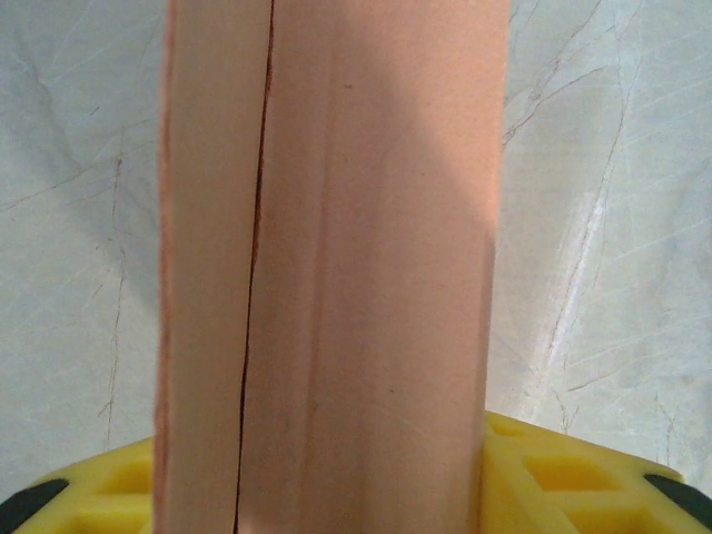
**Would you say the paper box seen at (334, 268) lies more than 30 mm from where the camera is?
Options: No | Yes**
Yes

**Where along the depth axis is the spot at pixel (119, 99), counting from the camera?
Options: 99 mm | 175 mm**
175 mm

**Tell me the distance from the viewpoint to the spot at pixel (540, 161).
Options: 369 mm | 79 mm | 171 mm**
171 mm

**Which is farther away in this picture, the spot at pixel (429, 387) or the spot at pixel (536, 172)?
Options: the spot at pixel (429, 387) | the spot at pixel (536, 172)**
the spot at pixel (536, 172)

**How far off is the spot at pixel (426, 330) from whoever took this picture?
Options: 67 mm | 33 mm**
67 mm

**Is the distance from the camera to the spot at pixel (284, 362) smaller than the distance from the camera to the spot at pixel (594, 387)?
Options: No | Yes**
Yes

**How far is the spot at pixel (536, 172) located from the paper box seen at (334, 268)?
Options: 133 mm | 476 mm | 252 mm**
133 mm

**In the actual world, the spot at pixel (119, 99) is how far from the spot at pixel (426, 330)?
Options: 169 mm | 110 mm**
169 mm

